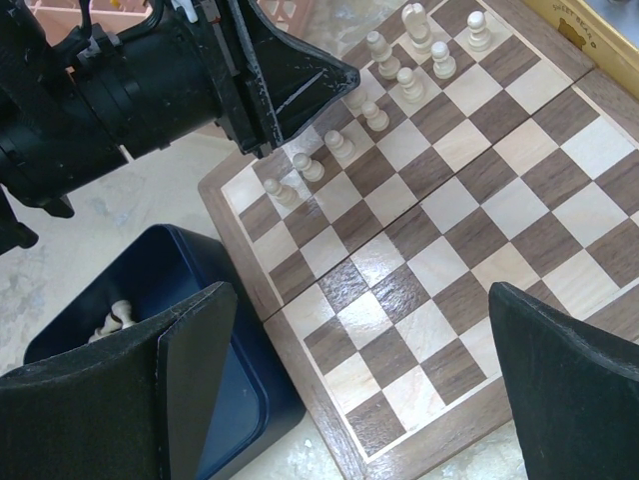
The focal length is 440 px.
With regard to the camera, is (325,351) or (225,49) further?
(325,351)

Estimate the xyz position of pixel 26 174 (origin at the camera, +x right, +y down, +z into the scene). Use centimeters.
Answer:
(-13.7, -3.1, 21.8)

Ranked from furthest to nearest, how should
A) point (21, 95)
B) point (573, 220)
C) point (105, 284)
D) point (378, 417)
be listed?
1. point (105, 284)
2. point (378, 417)
3. point (573, 220)
4. point (21, 95)

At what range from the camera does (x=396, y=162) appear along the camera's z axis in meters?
0.31

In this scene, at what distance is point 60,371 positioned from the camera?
7.8 centimetres

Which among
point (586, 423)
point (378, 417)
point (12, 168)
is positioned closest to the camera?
point (586, 423)

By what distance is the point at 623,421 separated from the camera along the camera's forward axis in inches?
2.62

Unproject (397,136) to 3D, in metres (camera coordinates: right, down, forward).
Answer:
(0.058, -0.075, 0.313)

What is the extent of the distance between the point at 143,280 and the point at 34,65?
0.24 m

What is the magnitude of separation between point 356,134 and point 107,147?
0.17m

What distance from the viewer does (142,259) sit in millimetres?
380

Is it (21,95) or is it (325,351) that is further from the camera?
(325,351)

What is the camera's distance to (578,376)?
0.269ft

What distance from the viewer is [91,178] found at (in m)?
0.24

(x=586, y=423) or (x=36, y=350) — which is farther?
(x=36, y=350)

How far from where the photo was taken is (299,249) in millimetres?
329

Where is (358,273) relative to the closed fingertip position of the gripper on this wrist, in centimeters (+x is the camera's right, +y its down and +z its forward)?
(1.4, 0.6, 15.4)

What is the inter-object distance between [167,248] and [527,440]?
0.34m

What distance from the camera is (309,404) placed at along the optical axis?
0.30m

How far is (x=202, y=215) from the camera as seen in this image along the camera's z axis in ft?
1.36

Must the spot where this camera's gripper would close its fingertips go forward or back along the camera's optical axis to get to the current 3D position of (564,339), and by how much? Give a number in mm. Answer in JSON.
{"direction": "back", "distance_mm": 61}

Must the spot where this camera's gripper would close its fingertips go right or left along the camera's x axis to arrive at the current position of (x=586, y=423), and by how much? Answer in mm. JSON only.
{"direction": "right", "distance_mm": 38}

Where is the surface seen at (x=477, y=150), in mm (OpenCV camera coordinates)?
(107, -60, 283)

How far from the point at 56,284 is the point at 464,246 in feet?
1.40

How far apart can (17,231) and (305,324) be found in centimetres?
17.4

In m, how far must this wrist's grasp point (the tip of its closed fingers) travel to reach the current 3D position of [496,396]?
0.15

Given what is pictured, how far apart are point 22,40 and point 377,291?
0.731 feet
